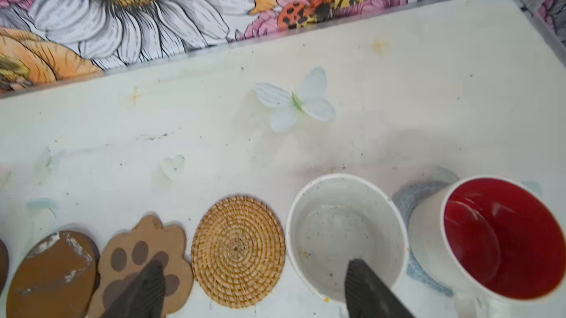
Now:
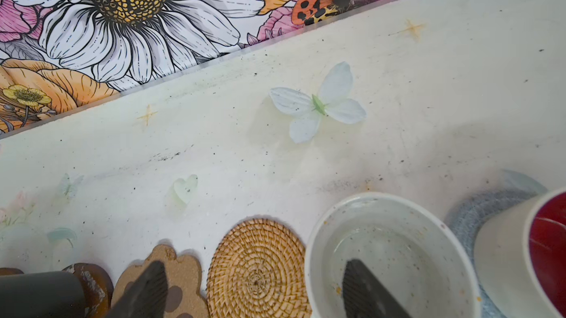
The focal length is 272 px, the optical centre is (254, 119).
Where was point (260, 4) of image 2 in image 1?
[251, 5]
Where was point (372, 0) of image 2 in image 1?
[347, 15]
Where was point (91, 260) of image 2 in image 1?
[76, 228]
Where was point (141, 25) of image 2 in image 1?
[137, 9]
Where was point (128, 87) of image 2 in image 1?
[112, 66]
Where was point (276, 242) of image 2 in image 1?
[255, 216]
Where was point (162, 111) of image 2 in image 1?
[149, 93]
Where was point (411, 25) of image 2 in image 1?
[377, 41]
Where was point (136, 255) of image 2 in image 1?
[122, 225]
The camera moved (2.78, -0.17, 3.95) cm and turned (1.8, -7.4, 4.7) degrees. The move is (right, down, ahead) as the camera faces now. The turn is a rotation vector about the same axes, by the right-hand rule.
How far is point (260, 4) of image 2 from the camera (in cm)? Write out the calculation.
Match in image 1: (251, 5)
Lens distortion: small, but non-square pixels can throw off triangulation
Estimated depth ≈ 37.4 cm
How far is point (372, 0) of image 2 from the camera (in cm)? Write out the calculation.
Match in image 1: (347, 15)
Lens distortion: small, but non-square pixels can throw off triangulation
Estimated depth ≈ 39.6 cm
